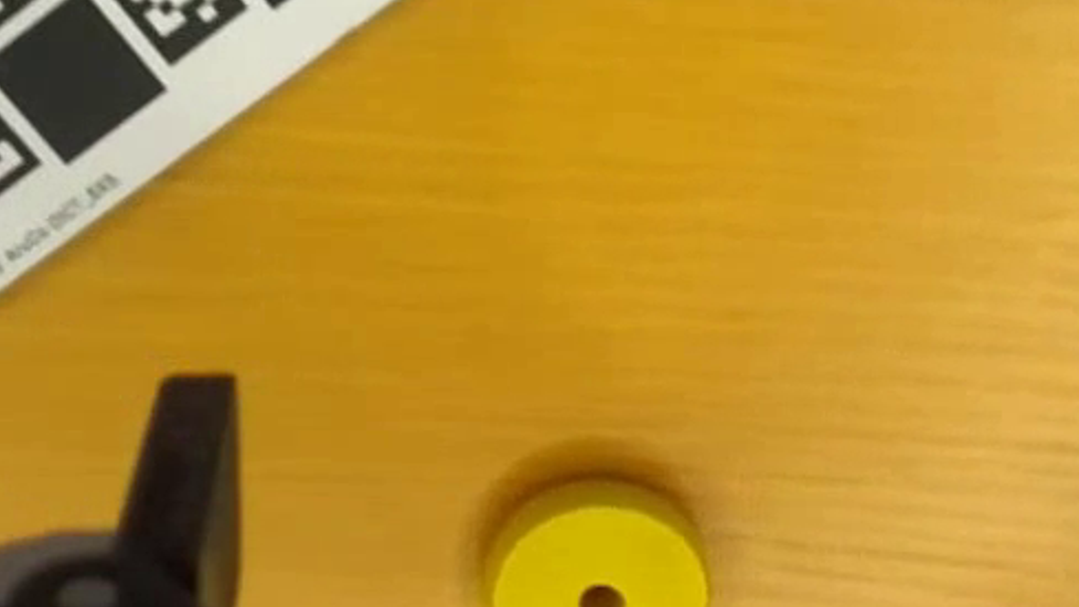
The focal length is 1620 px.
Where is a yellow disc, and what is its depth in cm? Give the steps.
Position in the image: (596, 579)
Edges: (487, 604), (705, 568)
Span in pixels = √((705 − 487)² + (604 − 568)²) = 221 px
True span ≈ 3.6 cm
Distance = focal length × true span ÷ span in pixels = 1620 × 3.6 ÷ 221 = 26.4 cm
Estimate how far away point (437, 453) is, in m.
0.269
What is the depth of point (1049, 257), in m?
0.257
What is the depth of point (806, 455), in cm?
26.8
